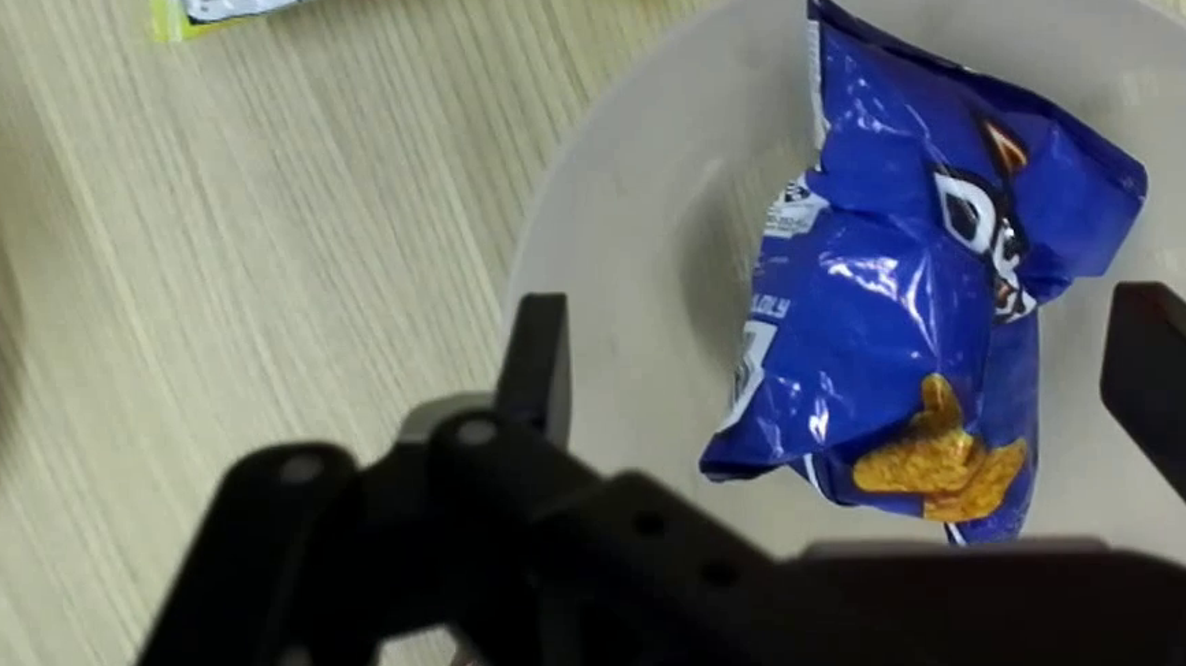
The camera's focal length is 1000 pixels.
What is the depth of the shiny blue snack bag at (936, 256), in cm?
24.8
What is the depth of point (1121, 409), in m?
0.156
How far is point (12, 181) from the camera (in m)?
0.341
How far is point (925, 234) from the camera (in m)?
0.230
